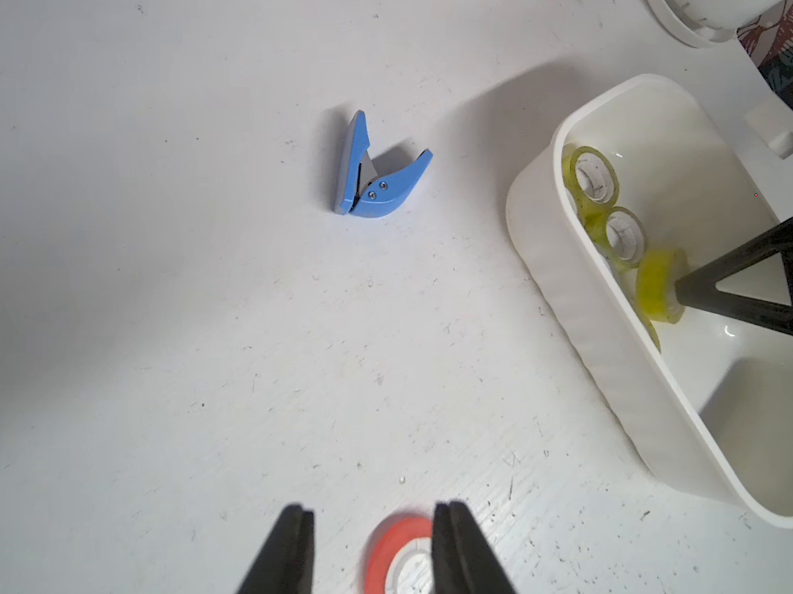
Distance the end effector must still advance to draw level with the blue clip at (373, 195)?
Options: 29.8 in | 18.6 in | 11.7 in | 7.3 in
7.3 in
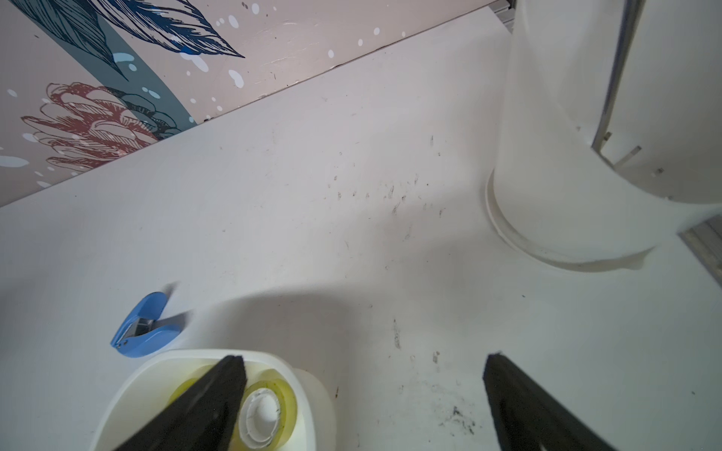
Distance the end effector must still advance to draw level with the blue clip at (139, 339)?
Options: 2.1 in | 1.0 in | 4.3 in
4.3 in
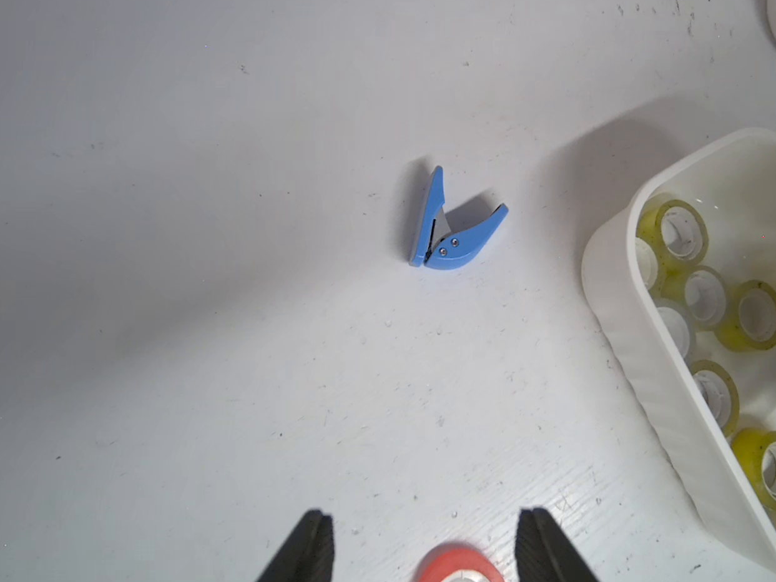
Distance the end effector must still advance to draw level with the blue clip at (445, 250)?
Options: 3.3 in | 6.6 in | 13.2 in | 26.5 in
6.6 in
